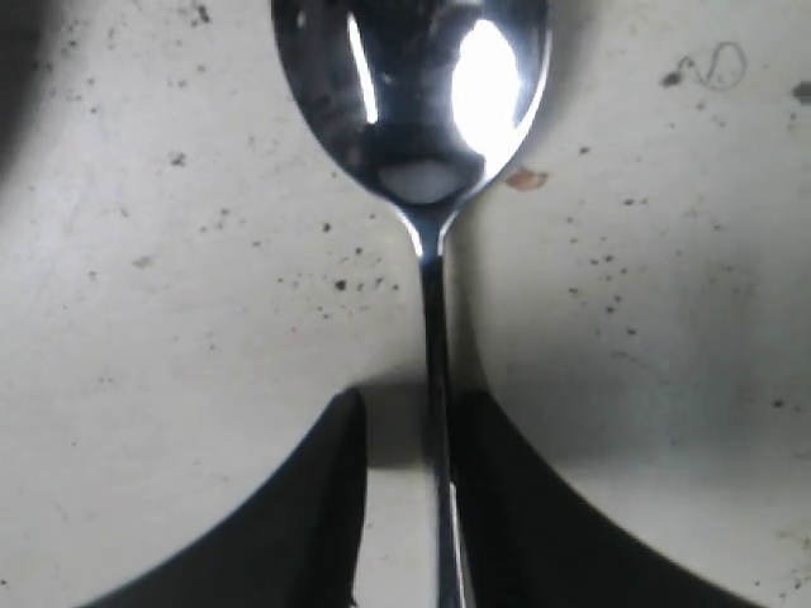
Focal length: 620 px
Query: If the end effector should aim straight at the spoon at pixel (418, 91), what in-plane move is needed? Answer in a sentence.
Result: The gripper is lined up with the spoon at pixel (418, 91) once it moves 1 millimeter to the right and 65 millimeters up.
